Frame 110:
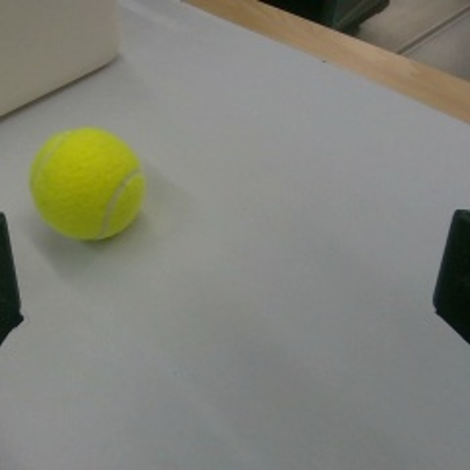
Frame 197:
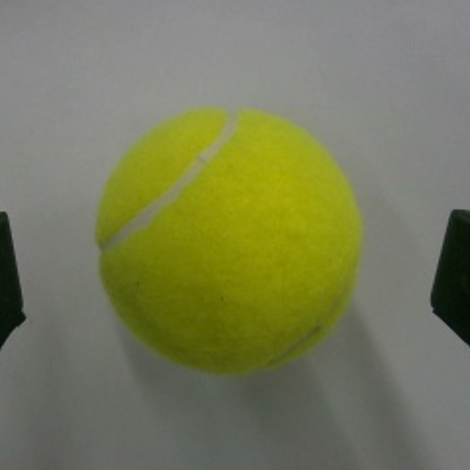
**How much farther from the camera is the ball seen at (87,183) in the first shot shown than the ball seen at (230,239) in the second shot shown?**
0.146 meters

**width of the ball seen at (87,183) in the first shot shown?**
0.063 meters

